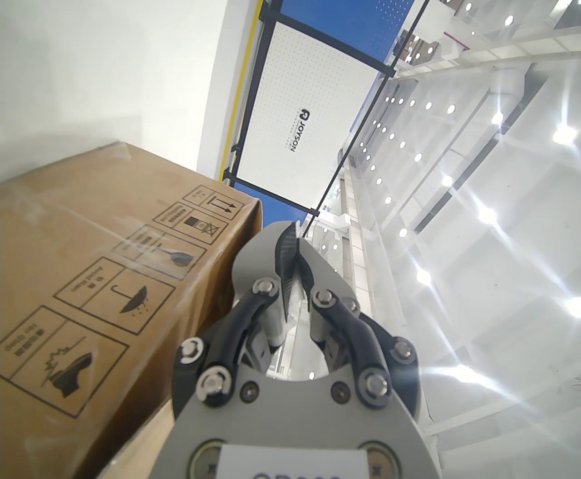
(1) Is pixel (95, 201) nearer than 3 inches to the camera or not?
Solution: No.
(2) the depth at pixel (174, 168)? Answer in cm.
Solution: 22.3 centimeters.
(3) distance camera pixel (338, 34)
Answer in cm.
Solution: 163.4 centimeters.
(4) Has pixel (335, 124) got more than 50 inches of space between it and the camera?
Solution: Yes.
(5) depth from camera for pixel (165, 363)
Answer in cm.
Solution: 11.8 centimeters.
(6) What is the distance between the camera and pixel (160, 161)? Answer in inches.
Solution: 8.7 inches.
